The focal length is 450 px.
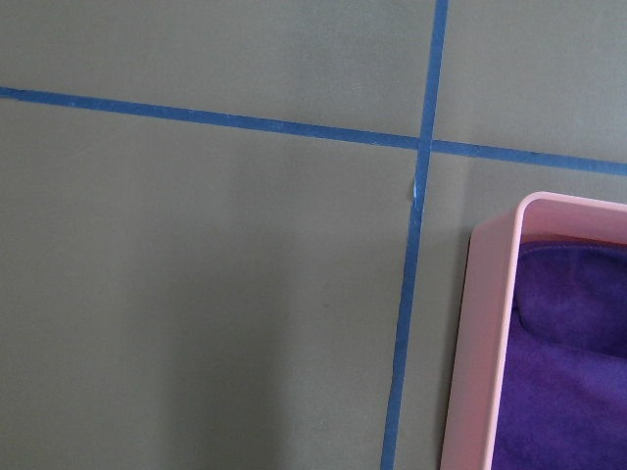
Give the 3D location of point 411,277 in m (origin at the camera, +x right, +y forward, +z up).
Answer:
(0.079, 0.361, -0.035)

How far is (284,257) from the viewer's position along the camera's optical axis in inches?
14.25

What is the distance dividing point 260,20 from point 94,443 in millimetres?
365

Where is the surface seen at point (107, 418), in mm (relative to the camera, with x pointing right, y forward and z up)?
(-164, 357, -147)

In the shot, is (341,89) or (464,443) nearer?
(464,443)

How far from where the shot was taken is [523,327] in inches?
13.74

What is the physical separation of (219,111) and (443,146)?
183 millimetres

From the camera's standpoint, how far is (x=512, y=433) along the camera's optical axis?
0.346 meters

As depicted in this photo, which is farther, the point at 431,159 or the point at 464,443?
the point at 431,159

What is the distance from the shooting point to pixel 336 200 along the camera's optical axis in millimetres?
364

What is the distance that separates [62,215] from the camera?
0.363 metres

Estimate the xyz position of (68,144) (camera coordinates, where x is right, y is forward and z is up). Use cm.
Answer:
(-19.9, 36.6, 7.2)

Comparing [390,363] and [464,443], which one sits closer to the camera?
[464,443]

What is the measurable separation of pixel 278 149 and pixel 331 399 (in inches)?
8.06

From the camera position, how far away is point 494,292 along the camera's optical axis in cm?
28.4

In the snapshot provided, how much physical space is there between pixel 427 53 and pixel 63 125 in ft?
0.992

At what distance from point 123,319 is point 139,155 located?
5.22 inches

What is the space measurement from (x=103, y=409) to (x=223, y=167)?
21.5cm

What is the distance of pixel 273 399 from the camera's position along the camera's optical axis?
358 millimetres

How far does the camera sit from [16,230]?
0.363 metres

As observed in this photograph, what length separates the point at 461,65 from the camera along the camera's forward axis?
36.9cm
